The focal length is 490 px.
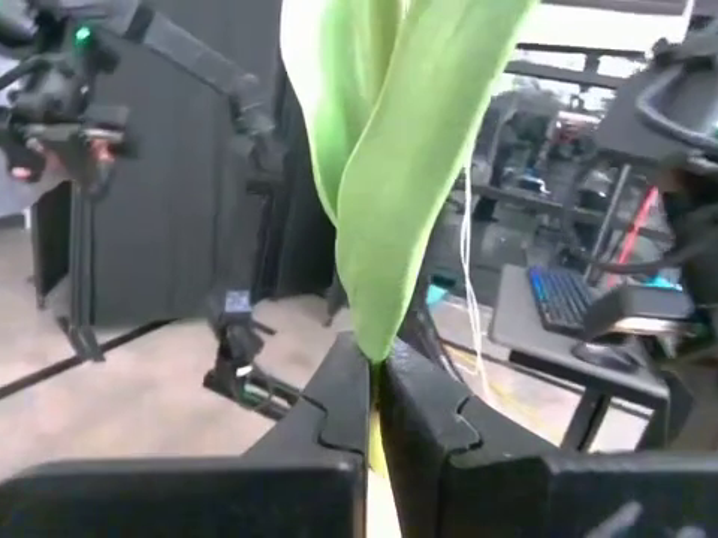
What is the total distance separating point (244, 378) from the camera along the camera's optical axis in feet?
2.50

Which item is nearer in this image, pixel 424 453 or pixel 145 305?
pixel 424 453

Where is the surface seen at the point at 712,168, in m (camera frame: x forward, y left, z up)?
(0.276, -0.195, 0.056)

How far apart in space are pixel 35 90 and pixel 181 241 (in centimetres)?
195.4

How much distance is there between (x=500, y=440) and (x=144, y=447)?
1.90m

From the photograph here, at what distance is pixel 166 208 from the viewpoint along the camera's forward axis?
218.1cm

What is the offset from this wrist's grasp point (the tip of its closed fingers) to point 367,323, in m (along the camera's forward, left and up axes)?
(-0.016, 0.003, 0.008)

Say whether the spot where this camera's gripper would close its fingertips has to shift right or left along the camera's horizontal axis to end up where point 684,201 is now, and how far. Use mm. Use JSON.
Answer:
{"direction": "right", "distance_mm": 190}

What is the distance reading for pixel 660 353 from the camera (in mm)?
298

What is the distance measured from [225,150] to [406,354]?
2.33 m

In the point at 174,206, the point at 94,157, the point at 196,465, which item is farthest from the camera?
the point at 174,206

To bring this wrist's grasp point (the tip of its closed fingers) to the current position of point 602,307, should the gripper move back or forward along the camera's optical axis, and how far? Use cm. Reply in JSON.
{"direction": "forward", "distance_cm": 17.2}

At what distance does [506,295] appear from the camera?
1.29 meters

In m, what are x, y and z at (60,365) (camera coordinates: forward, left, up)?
(1.985, 1.277, -0.413)

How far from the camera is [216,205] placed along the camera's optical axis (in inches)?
92.07

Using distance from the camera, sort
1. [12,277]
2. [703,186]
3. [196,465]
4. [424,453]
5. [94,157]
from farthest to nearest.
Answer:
[12,277]
[94,157]
[703,186]
[424,453]
[196,465]

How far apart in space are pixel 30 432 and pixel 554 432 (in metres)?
2.22

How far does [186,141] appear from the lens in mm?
2115

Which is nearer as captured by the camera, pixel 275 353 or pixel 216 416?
pixel 216 416

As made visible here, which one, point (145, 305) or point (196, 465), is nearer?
point (196, 465)

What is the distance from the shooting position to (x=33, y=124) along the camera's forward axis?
1.417 feet

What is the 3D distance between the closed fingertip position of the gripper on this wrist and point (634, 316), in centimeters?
21.2

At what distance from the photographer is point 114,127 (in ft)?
1.54

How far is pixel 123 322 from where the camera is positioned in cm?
230.1

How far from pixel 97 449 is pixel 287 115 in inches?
68.46

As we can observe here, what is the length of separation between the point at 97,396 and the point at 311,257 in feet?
4.93

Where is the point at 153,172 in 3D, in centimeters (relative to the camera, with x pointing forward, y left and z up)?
(207.7, 90.8, 42.5)
